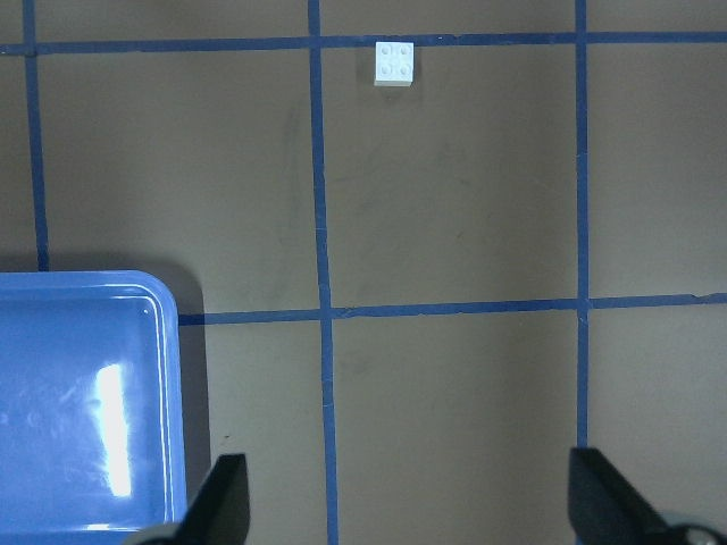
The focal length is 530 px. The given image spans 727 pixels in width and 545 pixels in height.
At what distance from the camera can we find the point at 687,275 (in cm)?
49.1

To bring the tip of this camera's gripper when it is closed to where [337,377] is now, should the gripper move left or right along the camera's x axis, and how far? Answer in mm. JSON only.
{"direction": "left", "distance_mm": 37}

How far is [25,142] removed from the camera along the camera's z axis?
0.455 meters

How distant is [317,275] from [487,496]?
0.866ft

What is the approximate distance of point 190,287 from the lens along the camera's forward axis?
18.53 inches

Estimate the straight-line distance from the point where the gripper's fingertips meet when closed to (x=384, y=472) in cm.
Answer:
35.6

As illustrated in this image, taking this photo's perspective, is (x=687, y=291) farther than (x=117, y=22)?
Yes

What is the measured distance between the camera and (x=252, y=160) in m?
0.464

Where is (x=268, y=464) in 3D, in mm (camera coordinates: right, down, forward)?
(-89, 177, 486)

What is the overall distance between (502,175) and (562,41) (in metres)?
0.129

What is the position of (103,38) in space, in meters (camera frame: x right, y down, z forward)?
(-0.224, -0.201, 0.450)

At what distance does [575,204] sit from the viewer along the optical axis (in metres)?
0.481

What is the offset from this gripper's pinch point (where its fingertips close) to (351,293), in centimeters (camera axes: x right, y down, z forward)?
(-2.5, -3.9, 31.8)

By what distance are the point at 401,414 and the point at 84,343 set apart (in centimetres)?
29.2

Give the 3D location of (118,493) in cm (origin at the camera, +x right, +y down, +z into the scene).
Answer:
(-22.5, 20.2, 48.0)

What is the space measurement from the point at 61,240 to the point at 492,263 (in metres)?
0.383

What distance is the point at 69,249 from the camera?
464 mm

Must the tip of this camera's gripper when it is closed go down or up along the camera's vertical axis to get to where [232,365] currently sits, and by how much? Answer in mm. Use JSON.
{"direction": "down", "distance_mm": 26}

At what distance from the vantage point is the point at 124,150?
459mm

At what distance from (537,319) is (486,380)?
0.074m

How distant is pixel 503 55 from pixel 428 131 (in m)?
0.094

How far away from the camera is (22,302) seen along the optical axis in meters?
0.463

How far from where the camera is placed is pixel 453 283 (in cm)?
48.1

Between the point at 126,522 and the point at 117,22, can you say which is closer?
the point at 117,22
